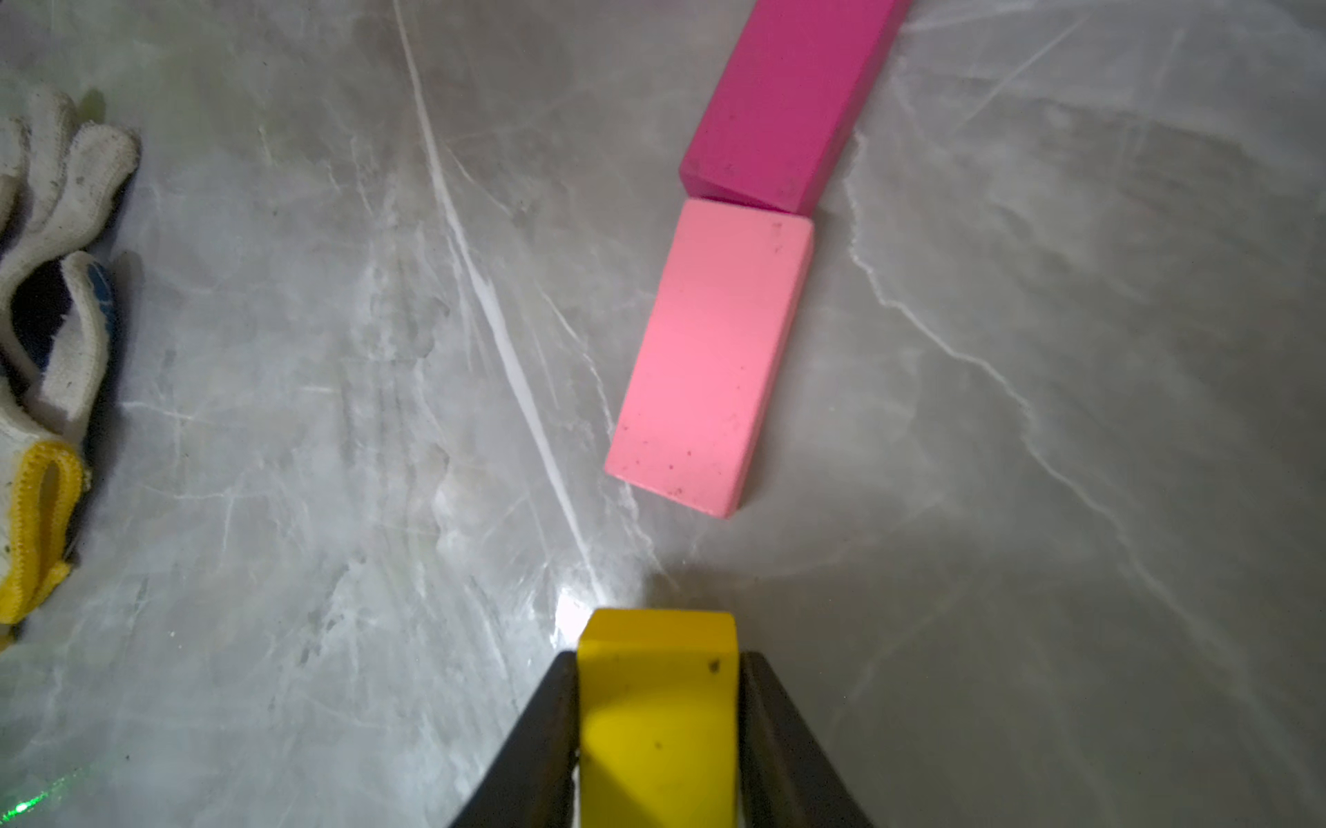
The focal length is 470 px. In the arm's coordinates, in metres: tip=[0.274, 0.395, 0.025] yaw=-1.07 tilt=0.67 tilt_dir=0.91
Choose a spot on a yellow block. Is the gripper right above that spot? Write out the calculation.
Yellow block: pixel (658, 717)
Going straight down, the gripper lands at: (662, 678)
Error right in the picture: about 0.003 m
Error up in the picture: about -0.001 m
Picture right, in the arm's axes = (cos(yaw), sin(yaw)) = (cos(-1.07), sin(-1.07)) = (0.480, -0.877)
Picture up, in the arm's axes = (-sin(yaw), cos(yaw)) = (0.877, 0.480)
Move = error right * picture right + error up * picture up = 0.003 * (0.480, -0.877) + (-0.001) * (0.877, 0.480) = (0.001, -0.003) m
Target = tip + move = (0.274, 0.395) + (0.001, -0.003) = (0.275, 0.392) m
Distance to move = sqrt(0.001^2 + (-0.003)^2) = 0.003 m
Lined up (within 0.02 m)? 0.003 < 0.02, so yes
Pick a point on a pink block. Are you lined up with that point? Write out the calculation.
Pink block: pixel (711, 357)
Going straight down, the gripper lands at: (662, 678)
Error right in the picture: about 0.011 m
Error up in the picture: about 0.062 m
Picture right, in the arm's axes = (cos(yaw), sin(yaw)) = (cos(-1.07), sin(-1.07)) = (0.480, -0.877)
Picture up, in the arm's axes = (-sin(yaw), cos(yaw)) = (0.877, 0.480)
Move = error right * picture right + error up * picture up = 0.011 * (0.480, -0.877) + 0.062 * (0.877, 0.480) = (0.060, 0.020) m
Target = tip + move = (0.274, 0.395) + (0.060, 0.020) = (0.334, 0.415) m
Distance to move = sqrt(0.060^2 + 0.020^2) = 0.063 m
Lined up (within 0.02 m)? 0.063 >= 0.02, so no
